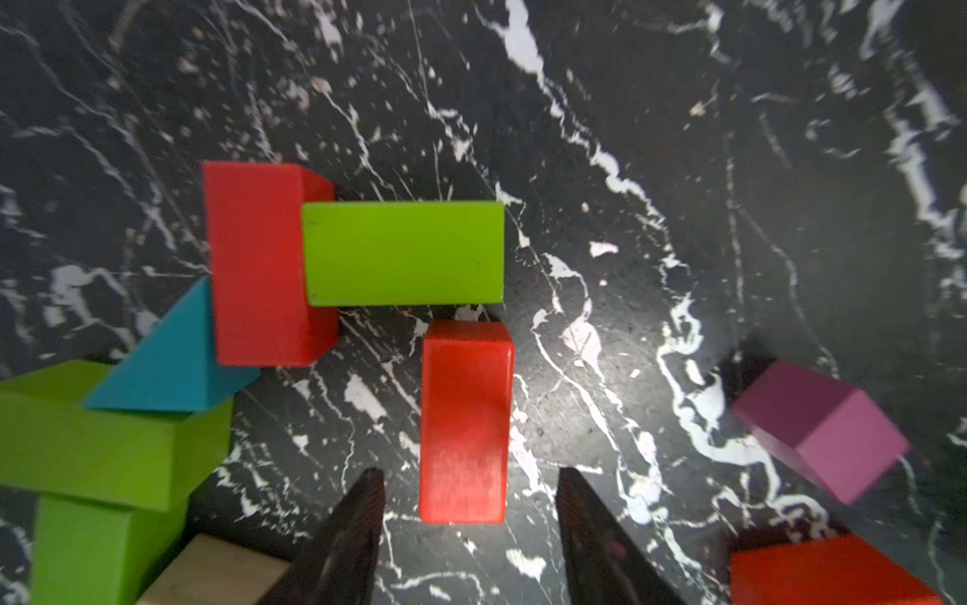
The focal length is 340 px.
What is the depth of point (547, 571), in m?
0.149
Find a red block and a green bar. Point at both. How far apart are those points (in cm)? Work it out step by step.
Red block: pixel (468, 349), depth ≈ 10.6 cm
Green bar: pixel (394, 253), depth ≈ 10.1 cm
Gap in the image plane ≈ 3.5 cm
Depth gap = 10.6 - 10.1 = 0.5 cm
Total distance = sqrt(gap in the image plane^2 + depth gap^2) = sqrt(3.5^2 + 0.5^2) = 3.5 cm
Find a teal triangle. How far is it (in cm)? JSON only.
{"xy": [169, 376], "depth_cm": 10.3}
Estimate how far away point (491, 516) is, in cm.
11.2
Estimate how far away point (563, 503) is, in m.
0.092
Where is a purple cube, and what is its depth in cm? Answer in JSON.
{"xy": [817, 423], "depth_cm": 11.6}
